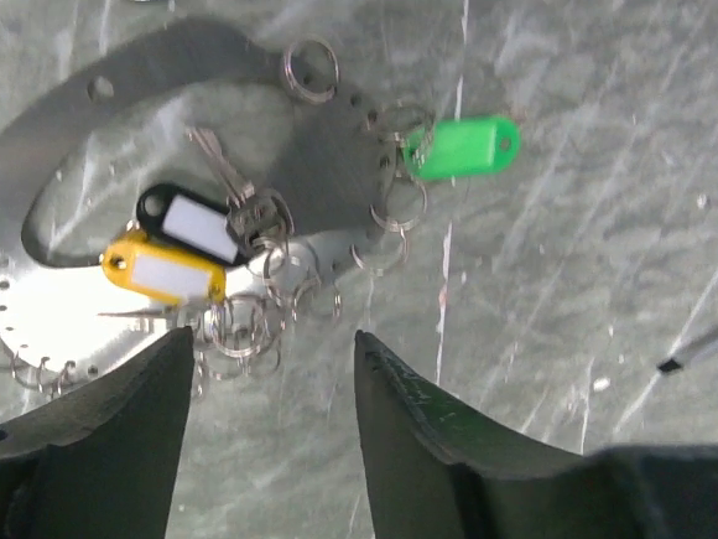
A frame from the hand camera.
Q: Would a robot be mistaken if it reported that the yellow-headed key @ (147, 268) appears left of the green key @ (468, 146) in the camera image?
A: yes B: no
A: B
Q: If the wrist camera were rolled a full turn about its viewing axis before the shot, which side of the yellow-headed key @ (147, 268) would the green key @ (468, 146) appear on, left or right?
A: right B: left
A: A
